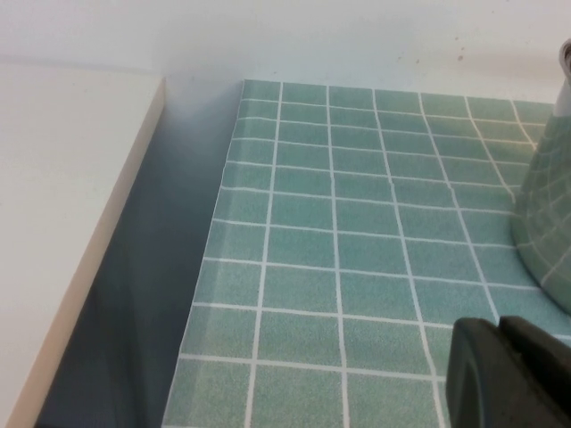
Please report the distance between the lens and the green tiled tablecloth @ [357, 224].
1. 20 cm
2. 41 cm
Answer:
2
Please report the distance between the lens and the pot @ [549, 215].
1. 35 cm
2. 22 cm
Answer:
1
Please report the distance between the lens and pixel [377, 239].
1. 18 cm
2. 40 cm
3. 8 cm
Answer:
2
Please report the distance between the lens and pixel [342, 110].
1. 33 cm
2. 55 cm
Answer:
2
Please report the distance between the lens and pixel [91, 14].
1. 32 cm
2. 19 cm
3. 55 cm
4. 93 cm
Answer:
3
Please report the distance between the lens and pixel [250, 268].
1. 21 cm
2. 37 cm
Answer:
2
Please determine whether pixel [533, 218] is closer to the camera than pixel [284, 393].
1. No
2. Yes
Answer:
1
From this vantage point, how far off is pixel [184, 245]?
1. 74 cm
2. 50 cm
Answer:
1
